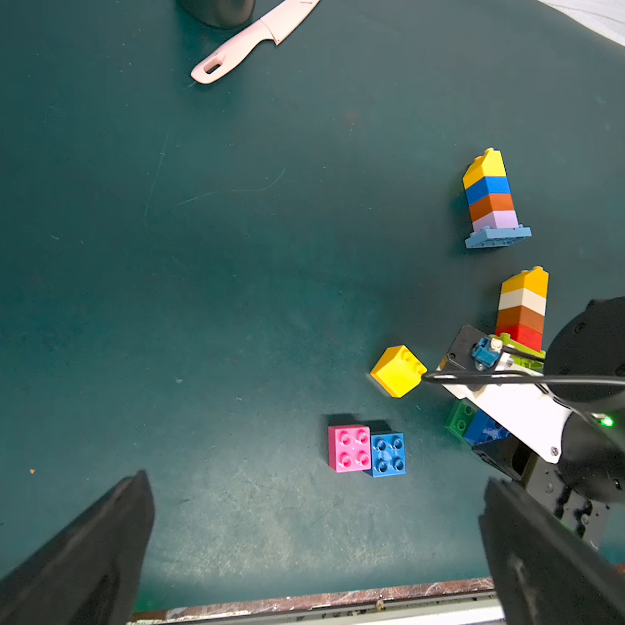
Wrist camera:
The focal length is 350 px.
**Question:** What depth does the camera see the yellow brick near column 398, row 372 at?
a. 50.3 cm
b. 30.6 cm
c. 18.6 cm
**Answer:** b

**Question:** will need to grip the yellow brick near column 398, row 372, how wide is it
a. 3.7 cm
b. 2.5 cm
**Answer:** a

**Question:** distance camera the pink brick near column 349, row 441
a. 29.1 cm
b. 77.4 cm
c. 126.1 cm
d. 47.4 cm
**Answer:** a

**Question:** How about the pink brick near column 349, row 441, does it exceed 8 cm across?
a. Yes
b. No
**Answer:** b

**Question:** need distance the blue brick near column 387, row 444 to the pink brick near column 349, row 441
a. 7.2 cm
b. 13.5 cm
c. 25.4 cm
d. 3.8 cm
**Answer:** d

